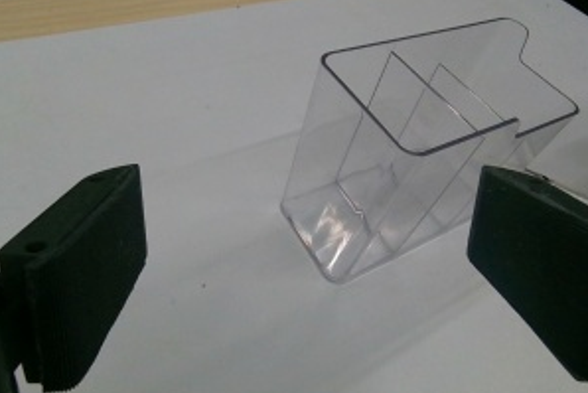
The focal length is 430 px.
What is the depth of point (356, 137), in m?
0.169
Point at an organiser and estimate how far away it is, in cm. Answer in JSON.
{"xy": [433, 105], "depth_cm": 19.0}
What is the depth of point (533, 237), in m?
0.084
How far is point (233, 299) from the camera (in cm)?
21.3
